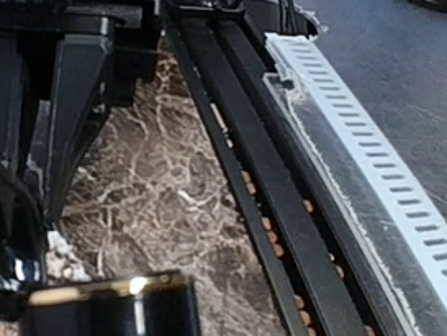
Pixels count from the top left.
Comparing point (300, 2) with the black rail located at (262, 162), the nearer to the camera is the black rail located at (262, 162).
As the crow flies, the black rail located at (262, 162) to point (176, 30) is 0.167 meters.
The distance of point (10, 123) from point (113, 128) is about 0.113 meters.
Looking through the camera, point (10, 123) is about 0.213 meters away.
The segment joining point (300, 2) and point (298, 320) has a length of 0.373 meters.
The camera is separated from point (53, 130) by 0.217 meters.
